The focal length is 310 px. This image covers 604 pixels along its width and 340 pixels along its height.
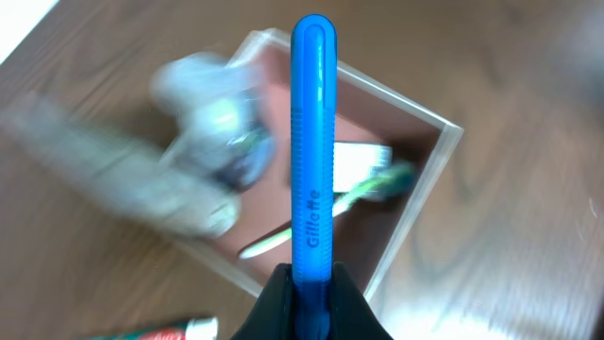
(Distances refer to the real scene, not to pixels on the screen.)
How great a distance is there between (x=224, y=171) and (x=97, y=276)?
203 millimetres

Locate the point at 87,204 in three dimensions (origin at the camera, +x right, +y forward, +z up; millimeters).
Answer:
(-244, 341, -38)

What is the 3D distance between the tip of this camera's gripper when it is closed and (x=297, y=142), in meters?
0.046

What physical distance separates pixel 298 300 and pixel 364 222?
0.247m

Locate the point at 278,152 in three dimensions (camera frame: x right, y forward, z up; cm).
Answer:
(-2.9, 34.1, 2.0)

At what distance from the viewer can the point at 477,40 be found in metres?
0.368

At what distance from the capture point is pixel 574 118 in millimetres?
336

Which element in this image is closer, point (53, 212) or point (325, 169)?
point (325, 169)

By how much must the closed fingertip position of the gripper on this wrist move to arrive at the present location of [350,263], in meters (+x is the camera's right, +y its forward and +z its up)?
(0.047, 0.211, -0.059)

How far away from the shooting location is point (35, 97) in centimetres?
38.0

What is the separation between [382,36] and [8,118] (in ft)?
1.548

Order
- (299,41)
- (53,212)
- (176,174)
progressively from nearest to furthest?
(299,41) < (176,174) < (53,212)

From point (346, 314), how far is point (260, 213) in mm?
268

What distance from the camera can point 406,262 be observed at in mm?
307

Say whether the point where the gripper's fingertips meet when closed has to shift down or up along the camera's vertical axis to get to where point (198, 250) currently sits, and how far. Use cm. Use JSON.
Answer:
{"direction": "down", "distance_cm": 5.0}

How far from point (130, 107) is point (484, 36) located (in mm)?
439

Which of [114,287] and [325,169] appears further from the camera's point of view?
[114,287]

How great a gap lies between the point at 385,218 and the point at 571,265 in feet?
0.604

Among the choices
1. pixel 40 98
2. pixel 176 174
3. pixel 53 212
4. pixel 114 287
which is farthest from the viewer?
pixel 40 98

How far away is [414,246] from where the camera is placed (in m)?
0.310

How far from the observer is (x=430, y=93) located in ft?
1.158

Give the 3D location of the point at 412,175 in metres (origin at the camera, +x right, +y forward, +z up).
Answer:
(0.101, 0.287, -0.004)

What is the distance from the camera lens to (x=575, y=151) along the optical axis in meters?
0.326

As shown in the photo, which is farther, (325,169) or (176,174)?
(176,174)

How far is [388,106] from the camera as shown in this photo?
26.6cm

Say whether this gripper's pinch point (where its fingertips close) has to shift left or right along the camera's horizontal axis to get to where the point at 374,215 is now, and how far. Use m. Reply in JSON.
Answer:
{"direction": "right", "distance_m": 0.073}

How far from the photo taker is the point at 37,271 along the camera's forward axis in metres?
0.324
